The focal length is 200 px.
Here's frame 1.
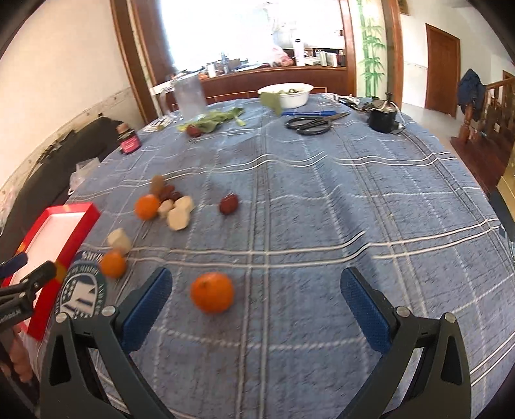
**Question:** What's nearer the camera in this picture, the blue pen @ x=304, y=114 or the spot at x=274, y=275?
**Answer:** The spot at x=274, y=275.

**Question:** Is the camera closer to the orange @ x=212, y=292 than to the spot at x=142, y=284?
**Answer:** Yes.

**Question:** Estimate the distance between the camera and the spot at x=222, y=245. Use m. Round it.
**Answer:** About 0.19 m.

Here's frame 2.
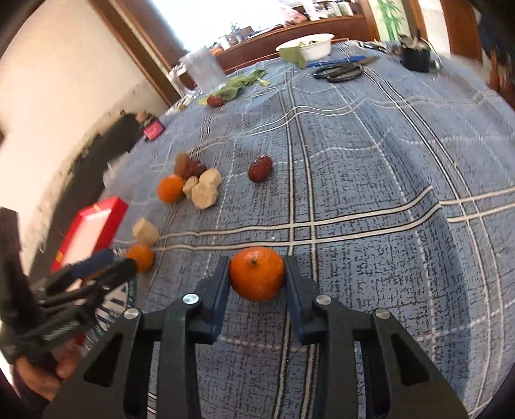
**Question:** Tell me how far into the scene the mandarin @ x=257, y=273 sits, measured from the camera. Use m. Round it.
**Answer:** About 0.10 m.

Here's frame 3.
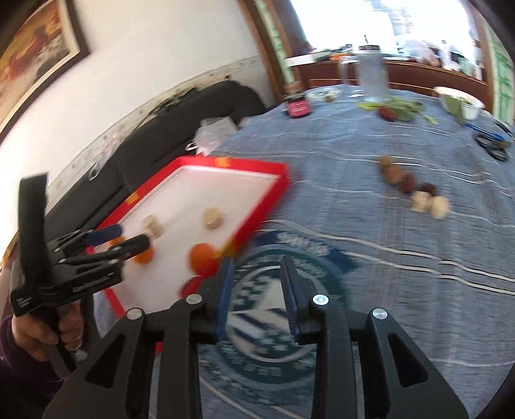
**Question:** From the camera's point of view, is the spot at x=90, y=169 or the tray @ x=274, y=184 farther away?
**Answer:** The spot at x=90, y=169.

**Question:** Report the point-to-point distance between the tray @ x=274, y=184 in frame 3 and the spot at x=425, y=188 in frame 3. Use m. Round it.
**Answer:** About 0.18 m.

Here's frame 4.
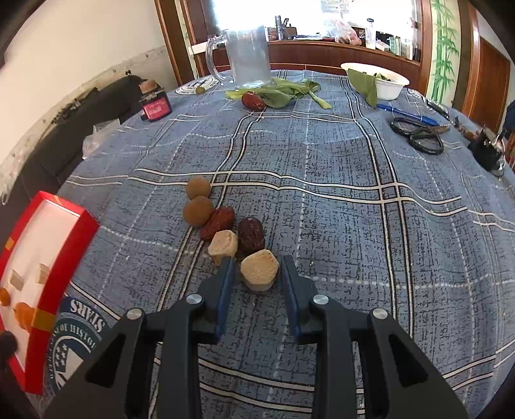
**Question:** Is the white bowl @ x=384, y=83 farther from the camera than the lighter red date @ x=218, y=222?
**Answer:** Yes.

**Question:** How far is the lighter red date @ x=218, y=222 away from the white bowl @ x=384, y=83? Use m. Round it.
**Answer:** About 0.37 m.

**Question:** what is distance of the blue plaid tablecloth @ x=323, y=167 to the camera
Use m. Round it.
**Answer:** About 0.18 m.

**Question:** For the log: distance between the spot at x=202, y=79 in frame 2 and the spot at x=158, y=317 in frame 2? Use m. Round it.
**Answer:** About 0.51 m.

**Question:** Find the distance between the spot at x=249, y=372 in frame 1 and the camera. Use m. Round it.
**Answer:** About 0.10 m.

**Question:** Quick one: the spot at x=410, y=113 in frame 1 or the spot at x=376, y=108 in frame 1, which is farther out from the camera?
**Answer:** The spot at x=410, y=113 in frame 1.

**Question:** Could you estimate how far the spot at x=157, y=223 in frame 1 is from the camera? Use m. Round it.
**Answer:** About 0.23 m.

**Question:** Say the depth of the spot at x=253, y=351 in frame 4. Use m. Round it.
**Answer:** About 0.09 m.

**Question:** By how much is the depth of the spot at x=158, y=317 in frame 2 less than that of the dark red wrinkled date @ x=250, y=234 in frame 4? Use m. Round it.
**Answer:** 0.06 m.

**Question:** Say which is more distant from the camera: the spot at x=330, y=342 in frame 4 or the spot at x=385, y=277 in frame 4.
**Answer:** The spot at x=385, y=277 in frame 4.

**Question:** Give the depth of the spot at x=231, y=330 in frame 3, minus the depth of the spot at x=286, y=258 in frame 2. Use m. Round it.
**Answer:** 0.03 m.

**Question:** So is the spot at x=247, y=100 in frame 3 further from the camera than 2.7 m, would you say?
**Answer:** No.

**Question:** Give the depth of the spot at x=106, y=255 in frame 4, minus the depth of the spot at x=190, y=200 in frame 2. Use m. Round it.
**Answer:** -0.07 m.

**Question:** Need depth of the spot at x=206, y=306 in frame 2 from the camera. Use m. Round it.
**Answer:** About 0.07 m.

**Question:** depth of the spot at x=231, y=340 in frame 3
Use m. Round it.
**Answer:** About 0.13 m.

